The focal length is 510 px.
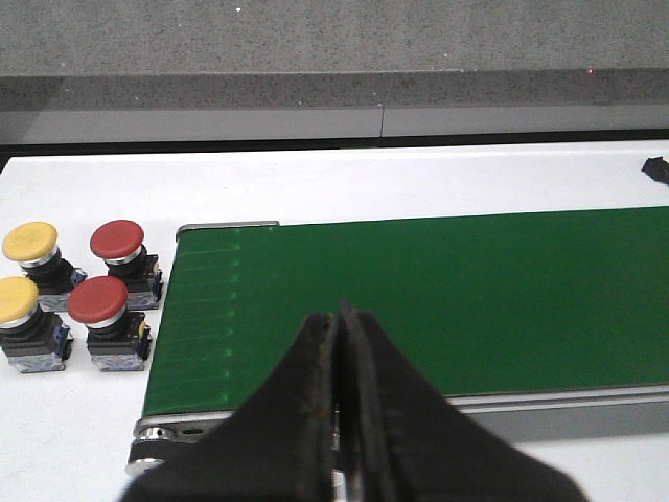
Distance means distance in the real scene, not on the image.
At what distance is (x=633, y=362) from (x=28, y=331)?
39.3 centimetres

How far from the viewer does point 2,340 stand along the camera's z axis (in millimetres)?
354

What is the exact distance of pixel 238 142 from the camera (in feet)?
1.896

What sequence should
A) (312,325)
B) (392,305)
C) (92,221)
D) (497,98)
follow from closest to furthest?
(312,325) < (392,305) < (92,221) < (497,98)

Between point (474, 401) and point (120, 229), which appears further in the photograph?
point (120, 229)

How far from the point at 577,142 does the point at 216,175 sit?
15.95 inches

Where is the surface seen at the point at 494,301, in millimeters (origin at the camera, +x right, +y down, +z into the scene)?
(108, 50, 347)

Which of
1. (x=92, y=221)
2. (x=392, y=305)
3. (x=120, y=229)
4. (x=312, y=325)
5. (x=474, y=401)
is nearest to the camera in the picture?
(x=312, y=325)

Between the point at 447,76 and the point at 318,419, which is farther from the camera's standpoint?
the point at 447,76

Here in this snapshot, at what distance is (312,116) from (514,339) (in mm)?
327

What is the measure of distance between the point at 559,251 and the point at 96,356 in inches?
13.48

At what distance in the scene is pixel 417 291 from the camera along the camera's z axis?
1.161 ft

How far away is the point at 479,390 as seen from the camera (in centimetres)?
30.4

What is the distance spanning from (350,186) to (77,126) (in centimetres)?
29.8

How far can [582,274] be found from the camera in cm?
36.4

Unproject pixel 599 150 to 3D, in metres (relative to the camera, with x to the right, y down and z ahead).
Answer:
(0.294, -0.086, 0.575)

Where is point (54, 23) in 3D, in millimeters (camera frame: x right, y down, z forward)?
(-315, -229, 581)

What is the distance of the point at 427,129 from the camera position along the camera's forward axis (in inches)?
22.56

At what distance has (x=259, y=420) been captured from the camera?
6.8 centimetres

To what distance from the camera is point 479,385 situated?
0.306m

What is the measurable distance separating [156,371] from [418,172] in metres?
0.343

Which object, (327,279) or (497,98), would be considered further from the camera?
(497,98)

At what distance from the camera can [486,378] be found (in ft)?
1.015
